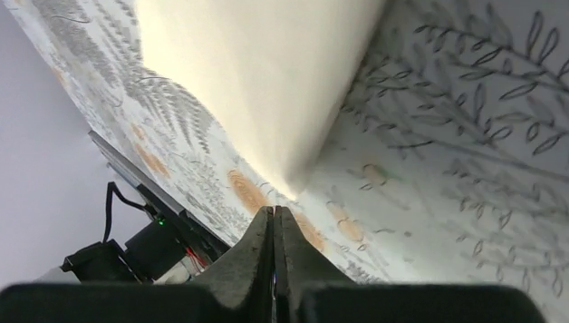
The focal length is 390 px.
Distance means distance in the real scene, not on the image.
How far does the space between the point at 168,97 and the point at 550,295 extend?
0.194m

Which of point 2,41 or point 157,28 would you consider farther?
point 2,41

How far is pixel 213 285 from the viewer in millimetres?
75

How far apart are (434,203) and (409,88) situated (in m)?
0.035

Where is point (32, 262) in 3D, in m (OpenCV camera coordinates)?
(-0.462, 0.185, 0.701)

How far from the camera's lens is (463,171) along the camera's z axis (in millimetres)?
91

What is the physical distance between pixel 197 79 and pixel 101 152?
25.53 inches

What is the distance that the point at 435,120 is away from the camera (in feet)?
0.288

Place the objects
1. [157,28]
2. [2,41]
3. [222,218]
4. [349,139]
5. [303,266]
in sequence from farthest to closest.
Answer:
[2,41] > [222,218] > [157,28] > [349,139] > [303,266]

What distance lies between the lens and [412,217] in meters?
0.117

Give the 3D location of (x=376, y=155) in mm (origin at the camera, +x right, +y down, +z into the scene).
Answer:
(26, -2, 111)

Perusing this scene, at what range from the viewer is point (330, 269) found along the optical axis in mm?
87

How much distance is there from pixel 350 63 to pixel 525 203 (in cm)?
4.9

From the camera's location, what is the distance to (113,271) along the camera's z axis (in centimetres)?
44.4

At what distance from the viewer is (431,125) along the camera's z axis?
0.090m

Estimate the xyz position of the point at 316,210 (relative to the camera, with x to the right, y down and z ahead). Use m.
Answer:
(0.013, 0.020, 0.164)

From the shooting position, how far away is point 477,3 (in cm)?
6.5

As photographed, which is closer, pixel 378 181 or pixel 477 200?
pixel 477 200

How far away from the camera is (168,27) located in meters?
0.144

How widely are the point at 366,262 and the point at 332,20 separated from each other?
4.20 inches

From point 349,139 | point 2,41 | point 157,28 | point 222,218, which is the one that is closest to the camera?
point 349,139

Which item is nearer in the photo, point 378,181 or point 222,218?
point 378,181
